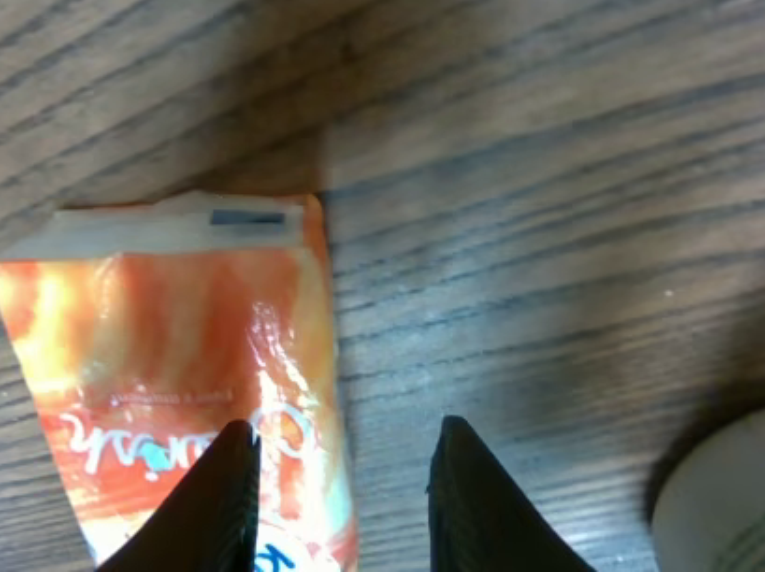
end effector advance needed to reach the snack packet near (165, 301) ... 0.6 cm
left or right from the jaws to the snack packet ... left
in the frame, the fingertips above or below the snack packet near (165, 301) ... below
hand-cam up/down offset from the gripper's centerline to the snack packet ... up by 2.4 cm
